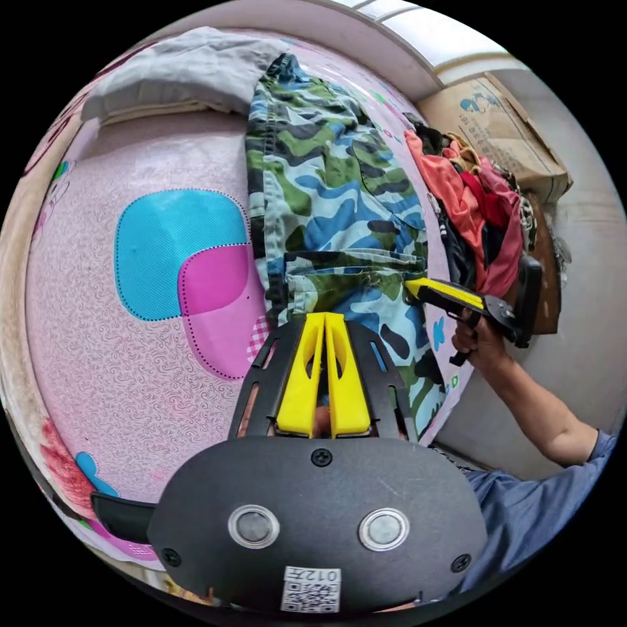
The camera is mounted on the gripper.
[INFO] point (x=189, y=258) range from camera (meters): 0.144
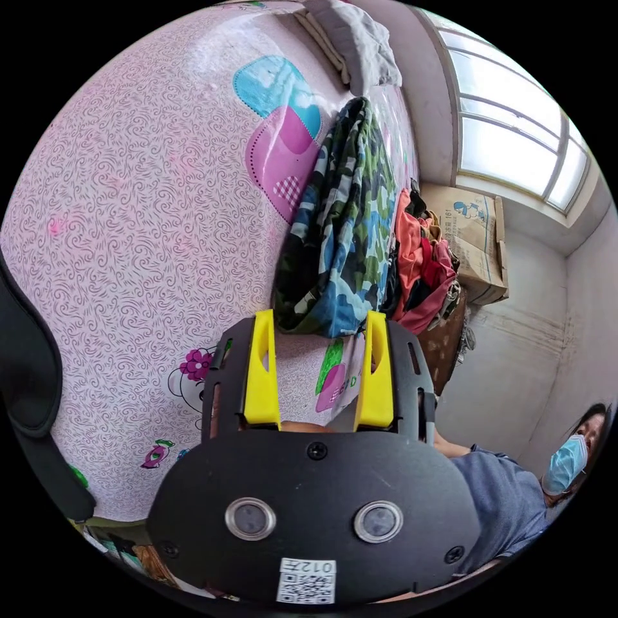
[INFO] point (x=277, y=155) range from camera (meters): 0.143
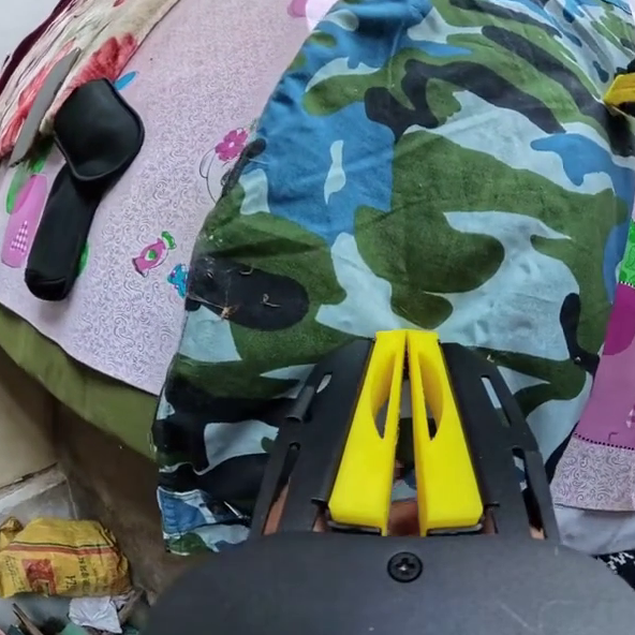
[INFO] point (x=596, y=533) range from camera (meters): 0.137
